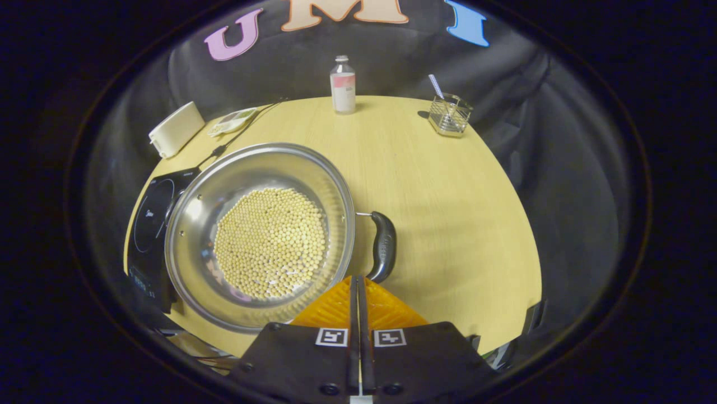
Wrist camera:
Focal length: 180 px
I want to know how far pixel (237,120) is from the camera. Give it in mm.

414 millimetres

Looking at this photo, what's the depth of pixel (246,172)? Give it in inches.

9.8 inches

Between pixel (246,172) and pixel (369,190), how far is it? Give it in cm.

20.6 centimetres

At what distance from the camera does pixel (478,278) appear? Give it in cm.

19.8 centimetres

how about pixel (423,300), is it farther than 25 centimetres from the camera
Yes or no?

no

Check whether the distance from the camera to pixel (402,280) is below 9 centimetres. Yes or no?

no

